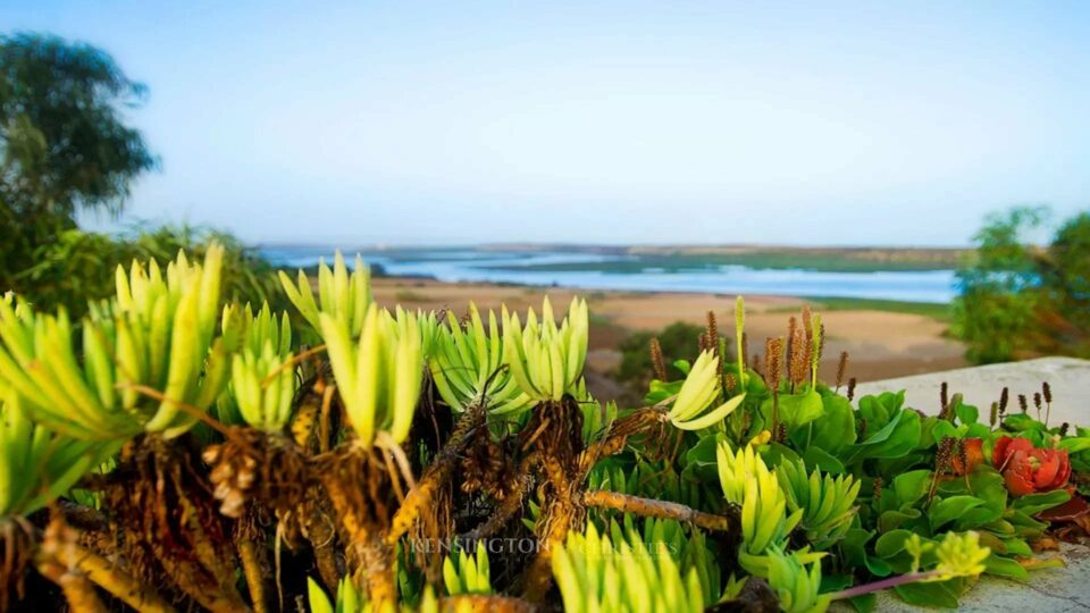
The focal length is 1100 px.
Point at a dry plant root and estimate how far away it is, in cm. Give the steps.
Pixel: (555, 487)
Edge pixels: (539, 601), (564, 396)
Span in pixels = √((564 − 539)² + (601 − 396)²) = 207 px
Physical span ≈ 15.6 cm
Distance from the camera = focal length × physical span ÷ span in pixels = 1100 × 15.6 ÷ 207 = 82.9 cm
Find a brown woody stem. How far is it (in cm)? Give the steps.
Pixel: (655, 509)
Edge pixels: (583, 495), (729, 523)
Span in pixels = √((729 − 583)² + (523 − 495)²) = 149 px
Physical span ≈ 11.9 cm
Distance from the camera = focal length × physical span ÷ span in pixels = 1100 × 11.9 ÷ 149 = 87.9 cm
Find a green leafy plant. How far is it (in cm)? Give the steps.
Pixel: (475, 366)
Edge pixels: (446, 313), (503, 413)
Span in pixels = √((503 − 446)² + (413 − 313)²) = 115 px
Physical span ≈ 9.7 cm
Distance from the camera = focal length × physical span ÷ span in pixels = 1100 × 9.7 ÷ 115 = 92.8 cm
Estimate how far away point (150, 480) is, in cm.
72.0
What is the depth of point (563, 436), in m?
0.820
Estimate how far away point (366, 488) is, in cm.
71.8
